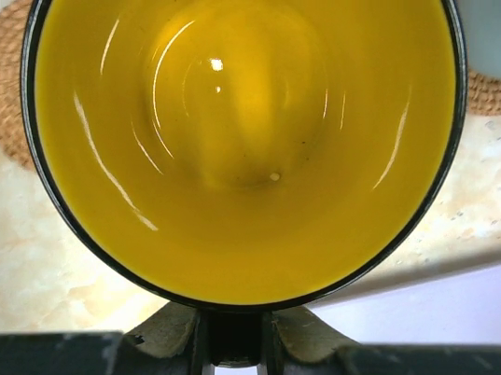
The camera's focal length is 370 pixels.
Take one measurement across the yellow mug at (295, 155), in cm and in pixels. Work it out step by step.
Actual size ≈ 9.1 cm
Edges: (34, 155), (453, 155)
Apparent size = 453 - 34 = 419 px
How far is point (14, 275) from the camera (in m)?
0.245
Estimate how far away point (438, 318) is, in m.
0.234
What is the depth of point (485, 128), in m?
0.214
